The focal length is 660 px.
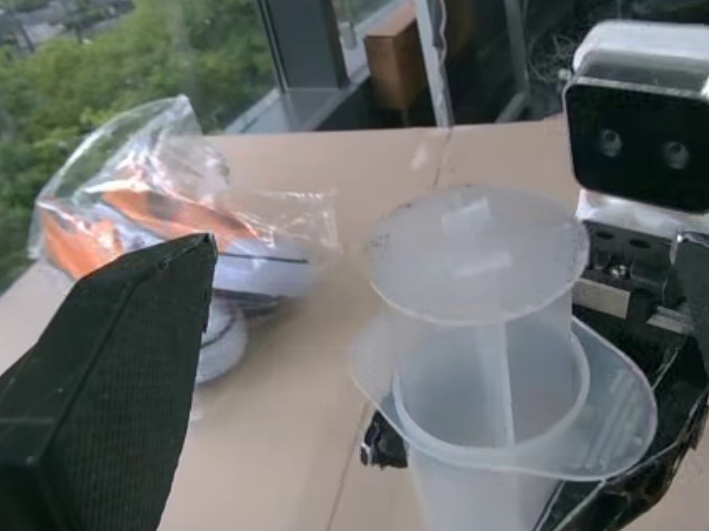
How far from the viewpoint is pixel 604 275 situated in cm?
17.8

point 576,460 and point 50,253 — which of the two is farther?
point 50,253

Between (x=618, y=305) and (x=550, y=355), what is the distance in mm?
42

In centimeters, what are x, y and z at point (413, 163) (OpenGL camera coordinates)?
(6.3, 10.7, -68.2)

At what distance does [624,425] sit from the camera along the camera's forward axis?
138 millimetres

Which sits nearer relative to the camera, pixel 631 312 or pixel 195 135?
pixel 631 312

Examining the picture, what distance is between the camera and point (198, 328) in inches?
3.73

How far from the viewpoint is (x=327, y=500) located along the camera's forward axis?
0.380m

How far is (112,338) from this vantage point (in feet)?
0.228

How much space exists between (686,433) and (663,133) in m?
0.072

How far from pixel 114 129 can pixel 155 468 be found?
1.810 feet

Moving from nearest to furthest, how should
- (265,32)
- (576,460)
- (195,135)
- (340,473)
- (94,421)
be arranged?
1. (94,421)
2. (576,460)
3. (340,473)
4. (195,135)
5. (265,32)

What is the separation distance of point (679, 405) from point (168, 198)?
1.346 ft

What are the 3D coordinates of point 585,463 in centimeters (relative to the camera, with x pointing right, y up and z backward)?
(4.7, -4.0, -13.3)

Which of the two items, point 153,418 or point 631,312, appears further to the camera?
point 631,312

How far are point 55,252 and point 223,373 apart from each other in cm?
21.5

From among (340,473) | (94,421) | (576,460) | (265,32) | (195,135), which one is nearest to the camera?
(94,421)

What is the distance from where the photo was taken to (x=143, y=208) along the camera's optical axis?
19.56 inches

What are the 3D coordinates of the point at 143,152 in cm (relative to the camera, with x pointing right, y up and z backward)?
(-16.9, 9.2, -53.2)

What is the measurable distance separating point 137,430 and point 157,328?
0.040 ft

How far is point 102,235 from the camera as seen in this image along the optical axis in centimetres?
52.1

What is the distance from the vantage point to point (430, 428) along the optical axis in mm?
144

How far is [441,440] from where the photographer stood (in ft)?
0.459
